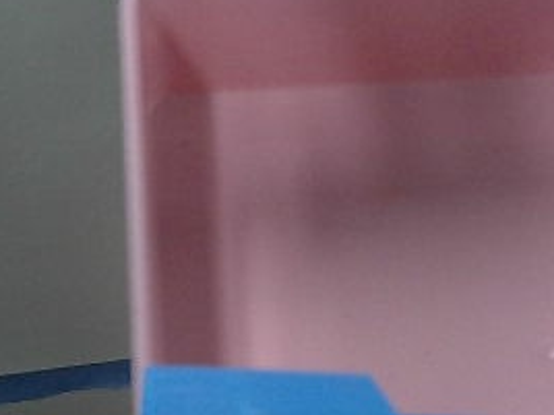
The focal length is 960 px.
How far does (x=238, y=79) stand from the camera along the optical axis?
0.359 meters

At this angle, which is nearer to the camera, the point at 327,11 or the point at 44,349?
the point at 327,11

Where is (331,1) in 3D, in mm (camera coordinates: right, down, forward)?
(17, -65, 302)

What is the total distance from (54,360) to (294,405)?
0.219 metres

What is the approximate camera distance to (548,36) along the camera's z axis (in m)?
0.352

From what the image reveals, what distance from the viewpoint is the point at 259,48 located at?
1.093 ft

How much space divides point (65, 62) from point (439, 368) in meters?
0.186

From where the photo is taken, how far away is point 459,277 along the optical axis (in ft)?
1.236

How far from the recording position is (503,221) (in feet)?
1.258

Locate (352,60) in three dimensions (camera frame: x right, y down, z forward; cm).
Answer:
(2.8, -5.4, 35.4)

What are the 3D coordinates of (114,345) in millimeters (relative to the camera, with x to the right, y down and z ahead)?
(-60, 51, 353)

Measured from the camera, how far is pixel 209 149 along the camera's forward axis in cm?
36.7

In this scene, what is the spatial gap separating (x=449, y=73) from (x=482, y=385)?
0.123 metres

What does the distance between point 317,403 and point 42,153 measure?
236mm

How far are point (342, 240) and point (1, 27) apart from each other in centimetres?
15.4

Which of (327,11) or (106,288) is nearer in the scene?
(327,11)

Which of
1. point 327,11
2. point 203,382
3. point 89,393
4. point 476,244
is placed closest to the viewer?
point 203,382

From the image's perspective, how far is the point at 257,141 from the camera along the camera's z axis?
14.61 inches

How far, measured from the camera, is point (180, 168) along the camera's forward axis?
0.363m

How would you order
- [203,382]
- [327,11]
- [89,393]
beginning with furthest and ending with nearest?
[89,393] > [327,11] > [203,382]

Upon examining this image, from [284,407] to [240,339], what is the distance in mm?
212

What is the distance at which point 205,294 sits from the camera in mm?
356
